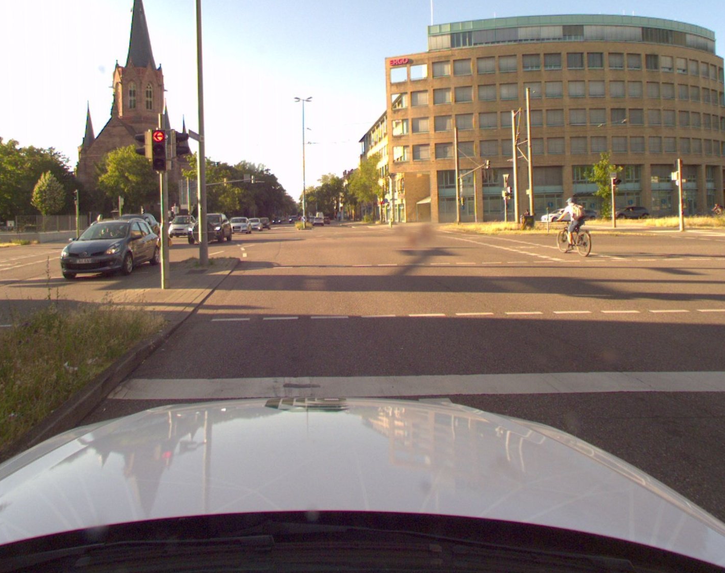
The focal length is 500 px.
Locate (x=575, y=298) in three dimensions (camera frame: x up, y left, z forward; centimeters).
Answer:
(-14, -337, 867)

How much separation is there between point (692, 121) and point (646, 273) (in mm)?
72103

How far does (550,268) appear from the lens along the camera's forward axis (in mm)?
12658

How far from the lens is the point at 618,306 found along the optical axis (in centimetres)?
806

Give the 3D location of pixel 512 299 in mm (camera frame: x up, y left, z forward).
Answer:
(-166, -2382, 8667)

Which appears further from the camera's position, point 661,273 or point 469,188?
point 469,188

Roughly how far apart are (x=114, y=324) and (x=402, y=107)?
211 feet

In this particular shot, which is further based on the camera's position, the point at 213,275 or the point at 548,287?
the point at 213,275

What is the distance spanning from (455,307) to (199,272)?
7.15m

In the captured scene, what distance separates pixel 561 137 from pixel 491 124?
8643mm

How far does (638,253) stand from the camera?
16106 mm

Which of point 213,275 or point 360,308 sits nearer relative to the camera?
point 360,308

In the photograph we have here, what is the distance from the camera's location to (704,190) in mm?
72414

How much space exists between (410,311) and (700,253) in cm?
1263

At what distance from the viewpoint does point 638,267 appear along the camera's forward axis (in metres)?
12.8

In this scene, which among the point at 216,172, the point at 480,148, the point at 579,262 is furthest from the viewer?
the point at 216,172

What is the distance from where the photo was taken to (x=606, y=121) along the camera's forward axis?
64536 millimetres

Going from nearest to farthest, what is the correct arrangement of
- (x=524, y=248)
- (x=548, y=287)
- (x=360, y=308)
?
(x=360, y=308) < (x=548, y=287) < (x=524, y=248)

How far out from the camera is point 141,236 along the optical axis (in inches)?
521

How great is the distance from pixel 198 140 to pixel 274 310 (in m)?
7.39

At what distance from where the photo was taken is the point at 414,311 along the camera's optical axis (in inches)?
300

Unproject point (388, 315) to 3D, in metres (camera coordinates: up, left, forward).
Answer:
(-0.39, -0.32, 7.36)

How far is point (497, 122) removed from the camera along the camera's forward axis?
6316 centimetres
